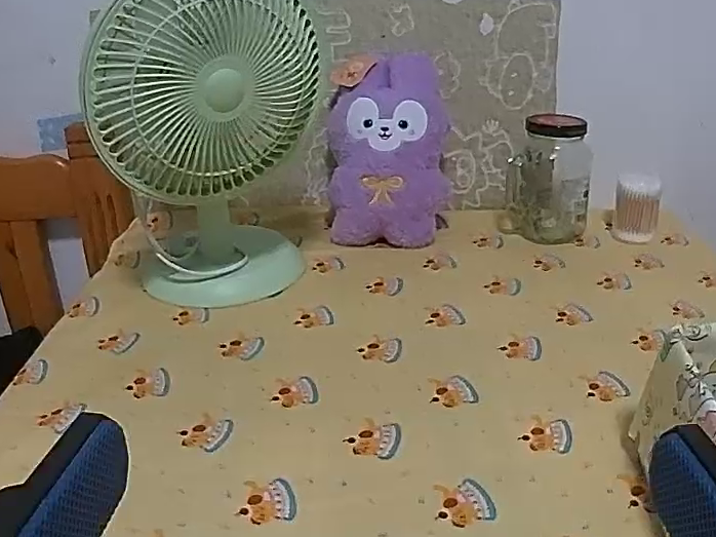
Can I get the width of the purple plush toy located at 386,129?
0.127 m
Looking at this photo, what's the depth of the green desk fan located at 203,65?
0.479 m
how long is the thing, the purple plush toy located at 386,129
0.222 m
